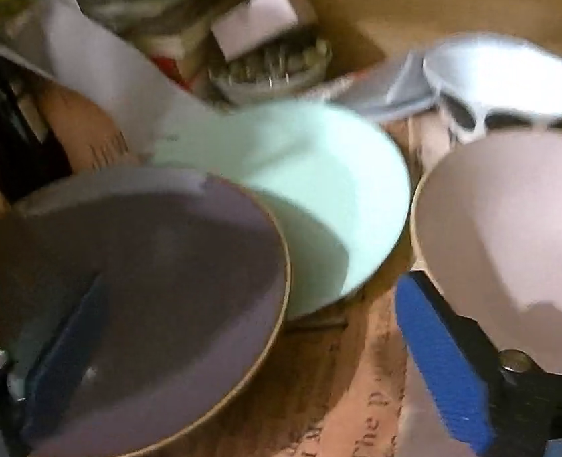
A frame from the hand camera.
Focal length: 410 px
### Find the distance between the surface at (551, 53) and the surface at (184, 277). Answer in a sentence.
Taking depth into account, the surface at (551, 53) and the surface at (184, 277) are 345 mm apart.

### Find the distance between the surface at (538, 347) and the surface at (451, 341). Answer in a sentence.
Taking depth into account, the surface at (538, 347) and the surface at (451, 341) are 112 mm apart.

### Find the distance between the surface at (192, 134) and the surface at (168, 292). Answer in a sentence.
Taking depth into account, the surface at (192, 134) and the surface at (168, 292) are 142 mm apart.

